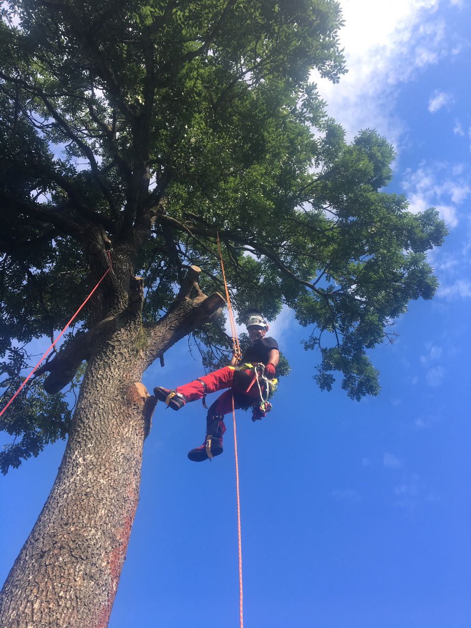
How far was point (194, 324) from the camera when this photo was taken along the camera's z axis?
5023mm

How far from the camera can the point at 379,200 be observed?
722 cm

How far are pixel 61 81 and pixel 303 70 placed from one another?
12.7 feet

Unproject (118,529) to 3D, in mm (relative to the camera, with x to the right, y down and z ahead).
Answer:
(-880, 1629, 2824)

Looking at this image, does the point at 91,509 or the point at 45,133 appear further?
the point at 45,133

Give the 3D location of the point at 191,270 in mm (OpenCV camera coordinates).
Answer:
(-578, -572, 4871)

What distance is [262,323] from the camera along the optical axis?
5312 mm

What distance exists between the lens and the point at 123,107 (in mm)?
5555

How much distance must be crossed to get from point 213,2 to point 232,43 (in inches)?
20.3

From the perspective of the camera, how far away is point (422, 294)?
7383mm

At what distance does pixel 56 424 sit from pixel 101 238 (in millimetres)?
3924

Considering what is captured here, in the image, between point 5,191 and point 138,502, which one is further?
point 5,191

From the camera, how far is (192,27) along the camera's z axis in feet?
16.1

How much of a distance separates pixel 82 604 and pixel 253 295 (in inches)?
255

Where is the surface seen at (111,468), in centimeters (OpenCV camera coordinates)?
(-104, 128, 311)

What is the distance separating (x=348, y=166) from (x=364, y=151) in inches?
65.3

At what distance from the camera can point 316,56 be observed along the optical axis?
211 inches

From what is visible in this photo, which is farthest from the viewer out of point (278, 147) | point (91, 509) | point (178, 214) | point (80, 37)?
point (178, 214)

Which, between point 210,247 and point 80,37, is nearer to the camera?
point 80,37

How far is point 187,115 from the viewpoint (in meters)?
5.05

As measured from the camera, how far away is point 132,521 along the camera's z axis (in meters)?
3.05

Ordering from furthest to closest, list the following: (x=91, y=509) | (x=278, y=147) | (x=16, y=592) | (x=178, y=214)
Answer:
(x=178, y=214) → (x=278, y=147) → (x=91, y=509) → (x=16, y=592)

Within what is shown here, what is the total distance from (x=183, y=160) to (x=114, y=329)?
270cm
